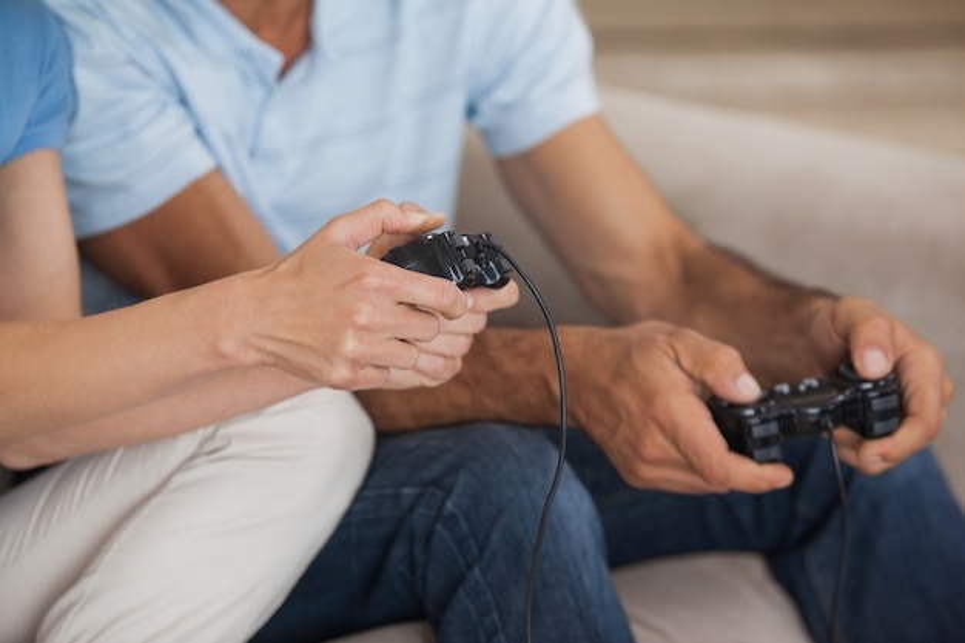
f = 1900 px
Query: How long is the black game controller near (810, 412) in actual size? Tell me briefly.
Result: My estimate is 0.5 ft.
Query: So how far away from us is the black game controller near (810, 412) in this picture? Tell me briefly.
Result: 5.1 ft or so.
